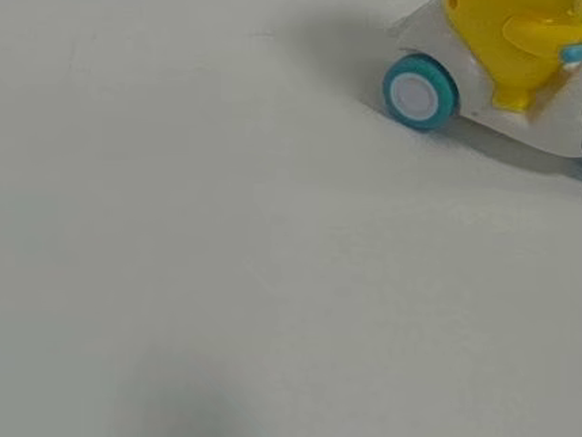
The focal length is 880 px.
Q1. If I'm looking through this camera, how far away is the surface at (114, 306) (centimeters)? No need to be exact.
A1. Its depth is about 23 centimeters.

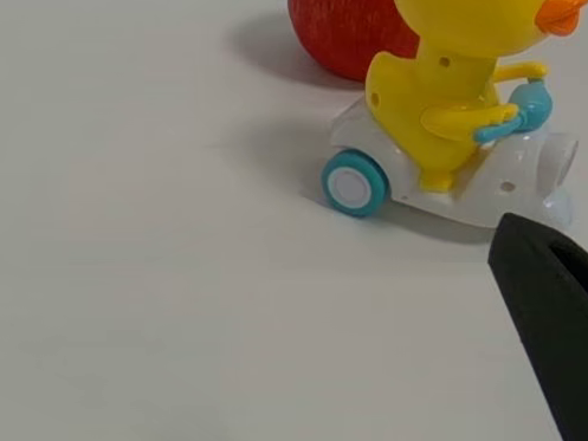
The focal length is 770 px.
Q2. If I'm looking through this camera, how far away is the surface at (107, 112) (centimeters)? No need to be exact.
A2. Its depth is about 35 centimeters.

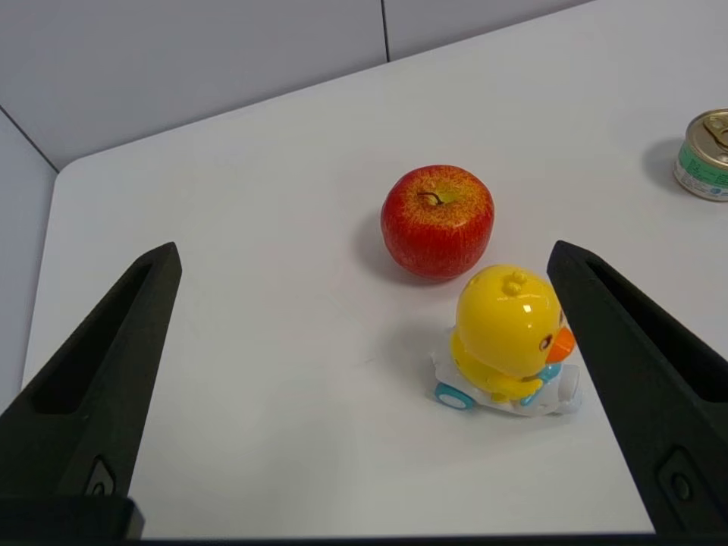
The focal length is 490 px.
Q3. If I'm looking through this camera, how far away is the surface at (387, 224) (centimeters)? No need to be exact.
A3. Its depth is about 36 centimeters.

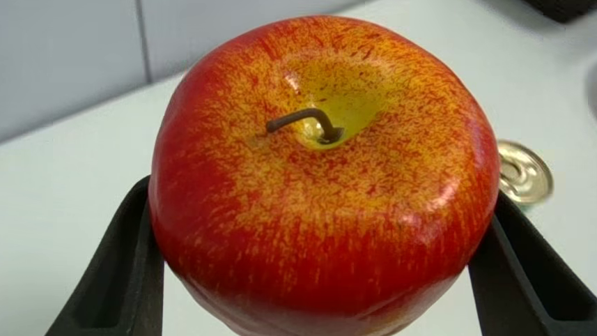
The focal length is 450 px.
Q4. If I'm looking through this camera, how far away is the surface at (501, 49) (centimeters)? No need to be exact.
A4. Its depth is about 56 centimeters.

